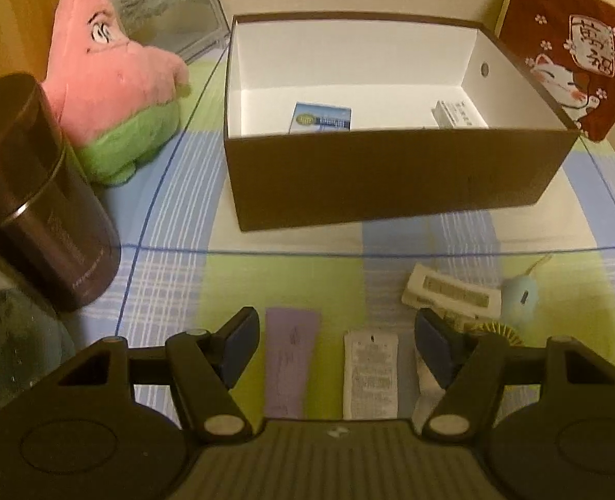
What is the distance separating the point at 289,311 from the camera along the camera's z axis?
12.79 inches

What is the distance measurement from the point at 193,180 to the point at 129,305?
6.12 inches

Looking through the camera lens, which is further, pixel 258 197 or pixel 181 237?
pixel 181 237

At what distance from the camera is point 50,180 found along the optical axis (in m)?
0.227

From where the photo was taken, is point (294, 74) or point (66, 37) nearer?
point (66, 37)

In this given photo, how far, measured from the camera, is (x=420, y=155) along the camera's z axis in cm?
30.6

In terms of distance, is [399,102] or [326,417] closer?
[326,417]

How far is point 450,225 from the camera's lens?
38.1 cm

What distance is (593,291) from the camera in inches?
13.20

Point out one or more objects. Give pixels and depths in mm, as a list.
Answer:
- brown box (389, 182): 333 mm
- purple tube (291, 364): 283 mm

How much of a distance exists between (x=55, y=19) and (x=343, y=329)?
433 mm

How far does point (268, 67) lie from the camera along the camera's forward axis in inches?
18.53

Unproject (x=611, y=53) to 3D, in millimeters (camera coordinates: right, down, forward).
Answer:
(419, -266, 355)

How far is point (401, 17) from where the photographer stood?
0.424 meters

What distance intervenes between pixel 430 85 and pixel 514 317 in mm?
382

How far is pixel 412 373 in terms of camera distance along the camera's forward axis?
297 mm

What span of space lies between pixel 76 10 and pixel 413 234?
42.8 cm

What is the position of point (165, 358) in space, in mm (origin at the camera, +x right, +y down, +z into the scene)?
(-37, 28, 92)
